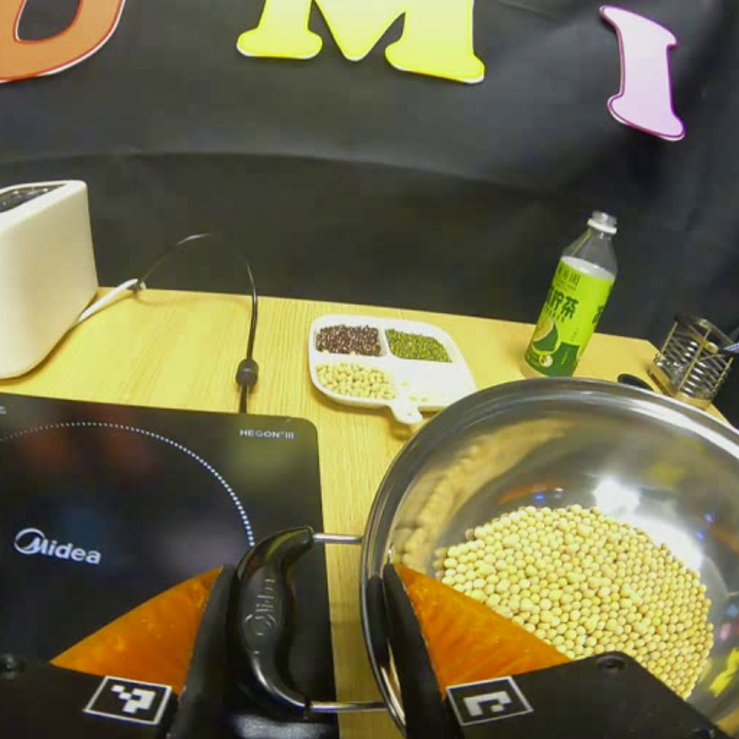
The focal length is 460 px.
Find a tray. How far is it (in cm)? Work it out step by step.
Location: (432, 381)
Endpoints: (309, 362), (473, 378)
Size in pixels = sqrt((473 - 309)^2 + (378 - 362)^2) = 165 px
Real size: about 14.4 cm
Depth = focal length * real size / size in pixels = 460 * 14.4 / 165 = 40.1 cm
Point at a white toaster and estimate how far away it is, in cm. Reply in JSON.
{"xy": [2, 251], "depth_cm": 28.0}
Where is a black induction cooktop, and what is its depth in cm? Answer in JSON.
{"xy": [59, 504], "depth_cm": 20.5}
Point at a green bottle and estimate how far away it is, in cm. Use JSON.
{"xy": [586, 266], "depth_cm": 33.5}
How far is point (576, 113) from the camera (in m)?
0.485
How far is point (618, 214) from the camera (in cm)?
54.0
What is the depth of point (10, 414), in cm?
25.7
